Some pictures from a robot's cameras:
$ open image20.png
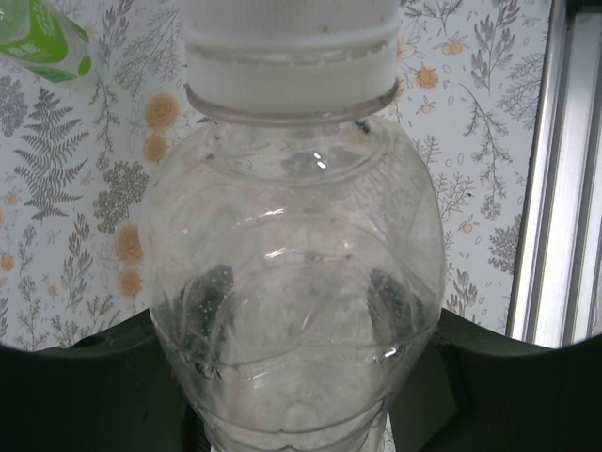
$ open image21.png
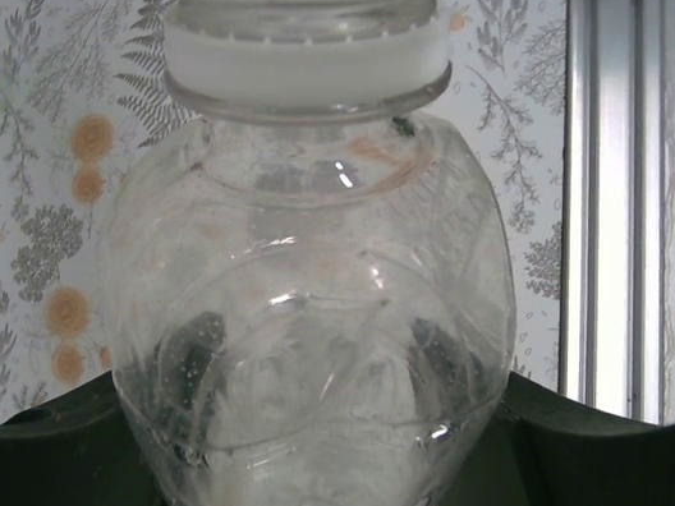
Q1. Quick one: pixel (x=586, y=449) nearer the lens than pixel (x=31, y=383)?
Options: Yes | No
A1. Yes

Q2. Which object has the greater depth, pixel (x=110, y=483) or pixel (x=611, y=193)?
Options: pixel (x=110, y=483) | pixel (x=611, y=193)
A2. pixel (x=611, y=193)

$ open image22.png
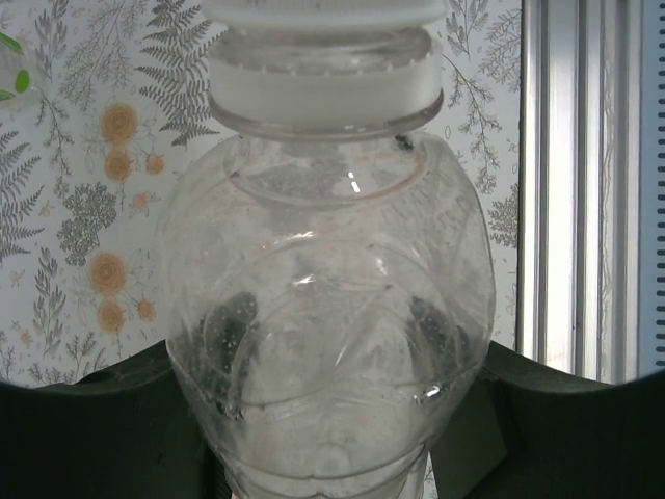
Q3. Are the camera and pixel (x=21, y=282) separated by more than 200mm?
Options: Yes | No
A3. Yes

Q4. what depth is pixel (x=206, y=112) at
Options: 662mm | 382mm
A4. 382mm

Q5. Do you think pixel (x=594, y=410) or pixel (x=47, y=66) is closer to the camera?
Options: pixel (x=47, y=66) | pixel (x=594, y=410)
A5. pixel (x=594, y=410)

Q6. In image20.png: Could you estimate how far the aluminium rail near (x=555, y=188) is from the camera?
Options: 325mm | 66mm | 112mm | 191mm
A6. 325mm

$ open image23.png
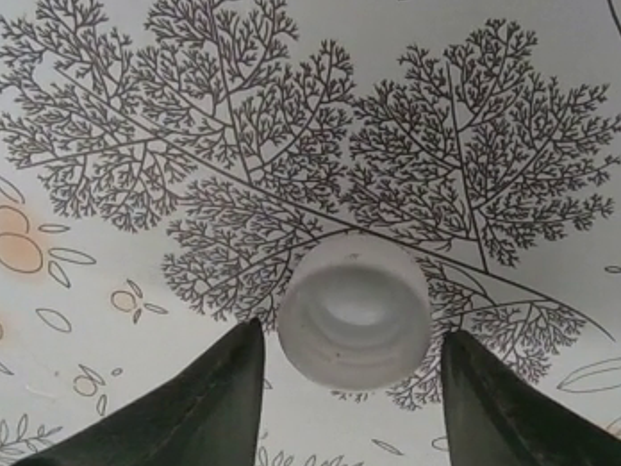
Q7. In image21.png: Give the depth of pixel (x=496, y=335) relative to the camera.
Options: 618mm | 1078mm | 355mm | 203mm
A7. 355mm

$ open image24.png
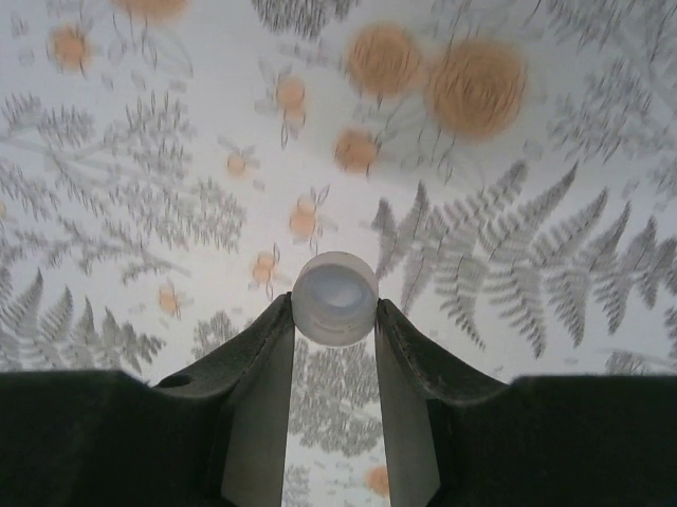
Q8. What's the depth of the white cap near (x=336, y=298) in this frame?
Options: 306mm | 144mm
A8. 144mm

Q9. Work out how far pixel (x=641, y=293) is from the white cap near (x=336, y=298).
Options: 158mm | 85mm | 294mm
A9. 158mm

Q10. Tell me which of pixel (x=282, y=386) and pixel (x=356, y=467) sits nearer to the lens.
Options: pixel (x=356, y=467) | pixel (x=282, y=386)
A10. pixel (x=282, y=386)

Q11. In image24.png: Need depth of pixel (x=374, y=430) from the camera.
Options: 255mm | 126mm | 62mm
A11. 255mm

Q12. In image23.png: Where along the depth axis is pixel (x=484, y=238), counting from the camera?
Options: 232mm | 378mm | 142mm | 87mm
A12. 142mm

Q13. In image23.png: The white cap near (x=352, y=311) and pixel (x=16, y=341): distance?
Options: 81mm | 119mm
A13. 81mm

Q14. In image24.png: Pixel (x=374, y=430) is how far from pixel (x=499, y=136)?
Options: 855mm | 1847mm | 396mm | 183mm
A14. 183mm

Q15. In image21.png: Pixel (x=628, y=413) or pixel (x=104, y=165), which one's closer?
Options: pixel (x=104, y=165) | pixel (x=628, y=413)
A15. pixel (x=628, y=413)

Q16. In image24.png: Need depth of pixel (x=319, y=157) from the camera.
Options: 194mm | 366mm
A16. 194mm

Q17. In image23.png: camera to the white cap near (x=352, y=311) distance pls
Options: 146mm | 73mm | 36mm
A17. 146mm

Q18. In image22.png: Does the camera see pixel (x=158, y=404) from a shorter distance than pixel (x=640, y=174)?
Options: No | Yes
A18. Yes

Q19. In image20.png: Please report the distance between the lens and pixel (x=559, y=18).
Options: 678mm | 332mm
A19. 332mm

